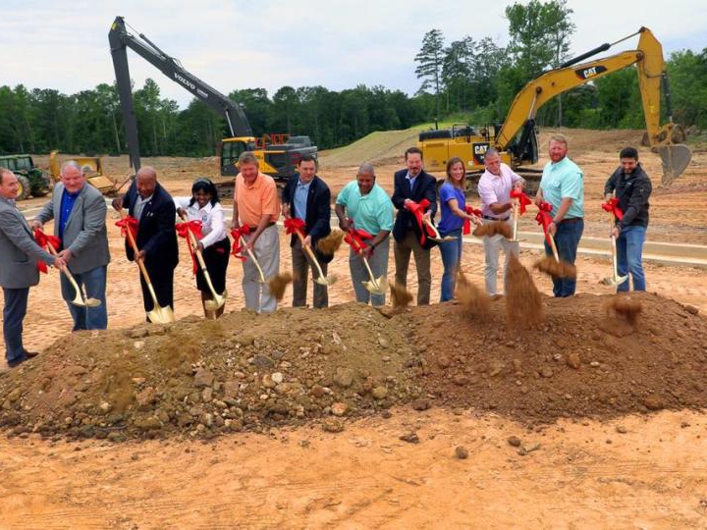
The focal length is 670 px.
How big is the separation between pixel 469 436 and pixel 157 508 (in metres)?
1.91

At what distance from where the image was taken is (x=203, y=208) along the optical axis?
19.7 ft

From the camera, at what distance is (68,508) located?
141 inches

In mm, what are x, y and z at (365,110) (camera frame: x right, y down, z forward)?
(1227, -15406, 66239)

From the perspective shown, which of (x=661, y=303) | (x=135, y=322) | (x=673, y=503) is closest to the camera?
(x=673, y=503)

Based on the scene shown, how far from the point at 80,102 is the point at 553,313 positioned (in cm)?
6094

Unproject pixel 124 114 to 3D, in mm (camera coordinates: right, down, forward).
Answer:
(-6462, -4250, 18858)

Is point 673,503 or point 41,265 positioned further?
point 41,265

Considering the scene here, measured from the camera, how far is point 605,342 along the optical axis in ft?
16.2

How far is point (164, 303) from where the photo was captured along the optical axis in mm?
6025

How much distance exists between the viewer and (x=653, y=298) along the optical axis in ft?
18.4

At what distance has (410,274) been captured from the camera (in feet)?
29.5

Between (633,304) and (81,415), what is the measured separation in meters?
4.06

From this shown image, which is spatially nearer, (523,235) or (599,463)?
(599,463)

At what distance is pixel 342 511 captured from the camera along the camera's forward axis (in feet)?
11.3

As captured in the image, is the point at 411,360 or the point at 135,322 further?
the point at 135,322

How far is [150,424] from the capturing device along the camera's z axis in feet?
14.4

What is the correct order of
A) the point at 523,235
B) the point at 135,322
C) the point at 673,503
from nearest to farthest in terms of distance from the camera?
the point at 673,503 → the point at 135,322 → the point at 523,235

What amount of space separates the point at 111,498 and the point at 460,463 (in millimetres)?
1963

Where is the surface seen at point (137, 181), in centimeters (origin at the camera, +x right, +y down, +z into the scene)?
(-181, -70, 561)

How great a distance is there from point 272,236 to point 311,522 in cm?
319

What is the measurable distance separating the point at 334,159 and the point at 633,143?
765 inches

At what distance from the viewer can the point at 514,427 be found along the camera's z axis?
430 cm
